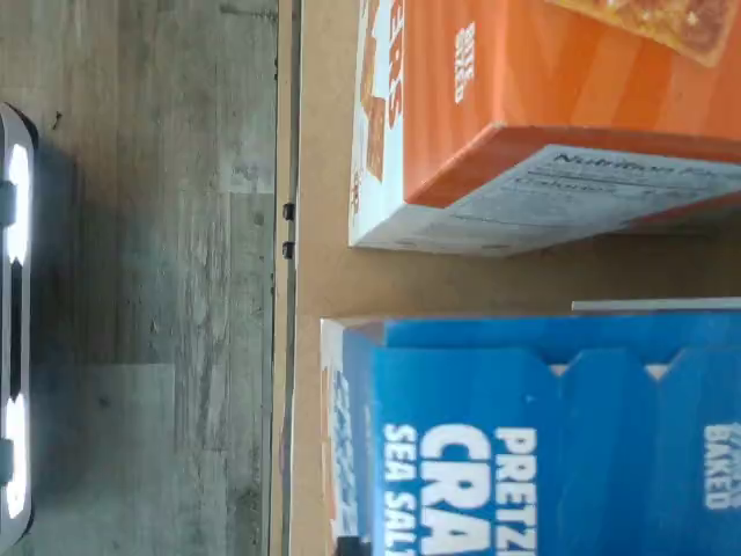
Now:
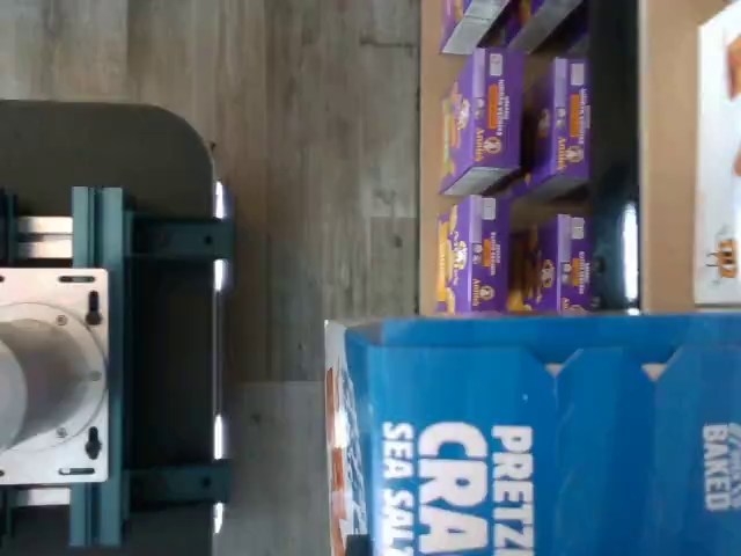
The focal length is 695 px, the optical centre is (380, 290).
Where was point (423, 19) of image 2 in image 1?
out of view
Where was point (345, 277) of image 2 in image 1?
[203, 254]
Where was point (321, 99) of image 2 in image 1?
[177, 68]
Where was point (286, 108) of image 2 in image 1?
[139, 76]
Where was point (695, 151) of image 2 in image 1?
[355, 81]
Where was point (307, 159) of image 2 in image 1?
[161, 130]
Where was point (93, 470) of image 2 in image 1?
out of view
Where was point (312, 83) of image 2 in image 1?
[167, 52]
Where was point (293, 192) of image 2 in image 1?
[146, 165]
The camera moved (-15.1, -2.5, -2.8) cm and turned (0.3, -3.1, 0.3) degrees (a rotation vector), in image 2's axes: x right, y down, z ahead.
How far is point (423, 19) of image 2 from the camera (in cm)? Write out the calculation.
Match in image 1: out of view, so can't triangulate
Depth ≈ 102.3 cm
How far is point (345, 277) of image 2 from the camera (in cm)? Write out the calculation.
Match in image 1: (203, 254)
Lens distortion: small
With the camera's turn undone = (203, 254) rotated by (-0.3, 3.1, -0.3) degrees = (242, 259)
Disparity in x = 242 - 345 = -103 px
Pixels from centre = 242 - 380 = -138 px
Depth = (focal length * move right - pixels from centre * move ahead) / disparity = (695 * (-15.1) - (-138) * (-2.8)) / (-103) = (-10494.5 - 386.4) / (-103) = -10880.9 / (-103) = 105.6 cm
